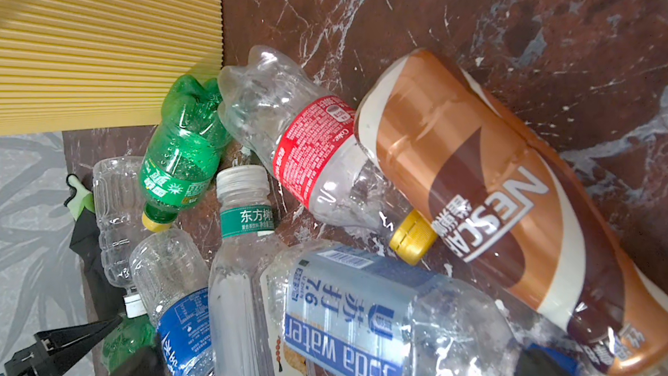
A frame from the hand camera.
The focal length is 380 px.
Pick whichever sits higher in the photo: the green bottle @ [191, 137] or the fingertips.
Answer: The green bottle @ [191, 137]
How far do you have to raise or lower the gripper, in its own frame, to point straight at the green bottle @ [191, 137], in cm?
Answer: Down 4.4 cm
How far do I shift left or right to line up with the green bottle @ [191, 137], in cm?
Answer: Left 11.0 cm
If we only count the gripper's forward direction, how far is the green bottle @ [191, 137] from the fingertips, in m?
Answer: 0.216 m
